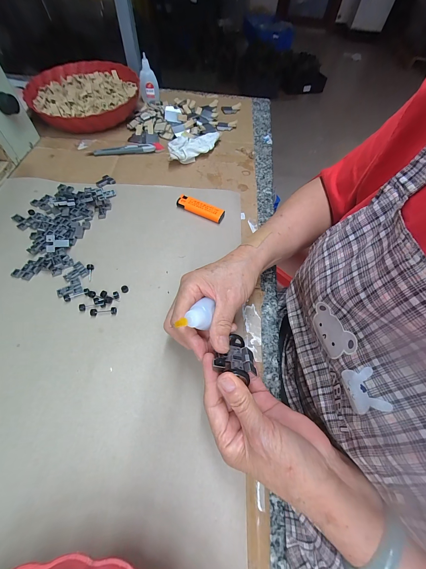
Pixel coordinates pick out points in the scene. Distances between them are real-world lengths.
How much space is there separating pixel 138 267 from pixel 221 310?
169mm

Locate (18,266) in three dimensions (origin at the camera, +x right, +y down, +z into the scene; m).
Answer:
(-0.274, -0.026, 0.332)

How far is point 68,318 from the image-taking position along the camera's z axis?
299 millimetres

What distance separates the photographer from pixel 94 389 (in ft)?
0.84

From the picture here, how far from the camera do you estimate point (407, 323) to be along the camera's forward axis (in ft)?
0.49

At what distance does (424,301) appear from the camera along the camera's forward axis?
0.466 feet

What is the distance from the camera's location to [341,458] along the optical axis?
7.84 inches

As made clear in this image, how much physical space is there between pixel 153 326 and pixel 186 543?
7.90 inches

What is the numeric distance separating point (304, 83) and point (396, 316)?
9.102 ft

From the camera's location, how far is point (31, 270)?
1.081 ft

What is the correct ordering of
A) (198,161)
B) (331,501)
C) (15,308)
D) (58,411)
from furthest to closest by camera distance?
(198,161)
(15,308)
(58,411)
(331,501)

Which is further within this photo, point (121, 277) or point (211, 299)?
point (121, 277)

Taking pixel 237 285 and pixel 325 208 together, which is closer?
pixel 237 285

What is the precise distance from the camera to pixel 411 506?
147 millimetres

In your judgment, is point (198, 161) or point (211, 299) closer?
point (211, 299)

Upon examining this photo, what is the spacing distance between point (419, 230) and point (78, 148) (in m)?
0.58

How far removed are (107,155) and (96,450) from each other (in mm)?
490

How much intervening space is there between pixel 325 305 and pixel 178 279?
195 millimetres

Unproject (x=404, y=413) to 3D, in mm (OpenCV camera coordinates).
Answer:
(127, 86, 157)

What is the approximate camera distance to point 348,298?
19.1 centimetres

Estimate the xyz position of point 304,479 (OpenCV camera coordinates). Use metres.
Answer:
(0.067, 0.143, 0.173)

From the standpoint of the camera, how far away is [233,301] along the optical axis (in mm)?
236

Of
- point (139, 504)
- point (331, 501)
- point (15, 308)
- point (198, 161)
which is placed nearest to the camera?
point (331, 501)
